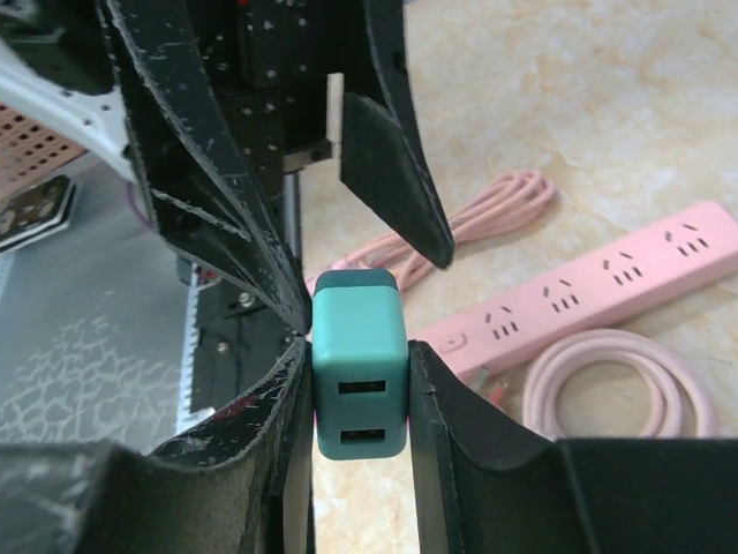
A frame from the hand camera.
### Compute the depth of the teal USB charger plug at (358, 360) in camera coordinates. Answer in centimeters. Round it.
Its depth is about 13cm.

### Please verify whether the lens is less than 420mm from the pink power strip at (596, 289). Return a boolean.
True

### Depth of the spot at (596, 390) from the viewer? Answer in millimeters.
About 316mm from the camera.

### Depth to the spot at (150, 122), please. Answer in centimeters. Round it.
Around 17cm.

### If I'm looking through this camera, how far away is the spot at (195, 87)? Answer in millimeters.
The spot at (195, 87) sits about 156mm away.

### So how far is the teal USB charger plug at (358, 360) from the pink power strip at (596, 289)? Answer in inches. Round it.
It's about 9in.

